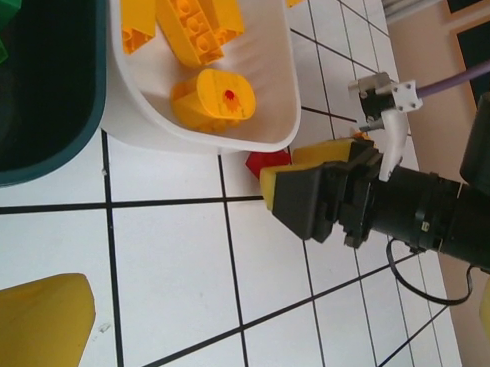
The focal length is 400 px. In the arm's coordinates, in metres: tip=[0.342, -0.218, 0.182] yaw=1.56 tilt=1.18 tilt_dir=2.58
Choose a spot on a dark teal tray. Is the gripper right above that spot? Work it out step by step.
Dark teal tray: pixel (33, 113)
Spot straight below the gripper: (5, 315)
Gap right in the picture ≈ -0.019 m (as if seen from straight overhead; perspective puts the point's pixel right of the landing spot)
Gap up in the picture ≈ 0.099 m
Picture right, in the arm's axes = (cos(yaw), sin(yaw)) = (cos(1.56), sin(1.56)) = (0.011, 1.000)
Picture up, in the arm's axes = (-sin(yaw), cos(yaw)) = (-1.000, 0.011)
Move = gap right · picture right + gap up · picture up = -0.019 · (0.011, 1.000) + 0.099 · (-1.000, 0.011) = (-0.099, -0.018) m
Goal = tip + move = (0.342, -0.218) + (-0.099, -0.018) = (0.243, -0.236) m
Distance to move = √((-0.099)² + (-0.018)²) = 0.101 m
Lined up (within 0.02 m)? 0.101 ≥ 0.02, so no
